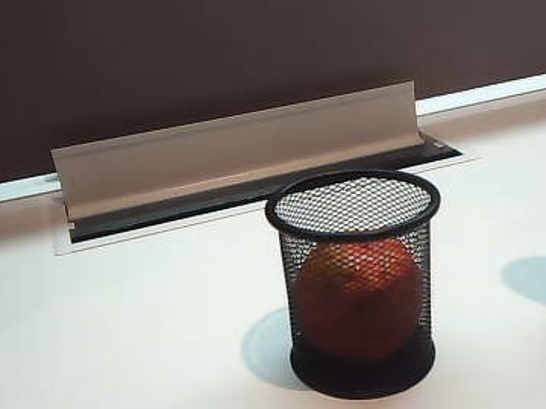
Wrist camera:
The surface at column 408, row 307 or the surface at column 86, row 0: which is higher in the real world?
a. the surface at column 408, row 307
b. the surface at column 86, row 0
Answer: b
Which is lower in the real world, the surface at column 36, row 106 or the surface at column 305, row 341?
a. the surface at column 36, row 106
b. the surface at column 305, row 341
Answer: b
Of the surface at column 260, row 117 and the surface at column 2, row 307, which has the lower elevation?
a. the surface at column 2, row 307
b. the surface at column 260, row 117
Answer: a
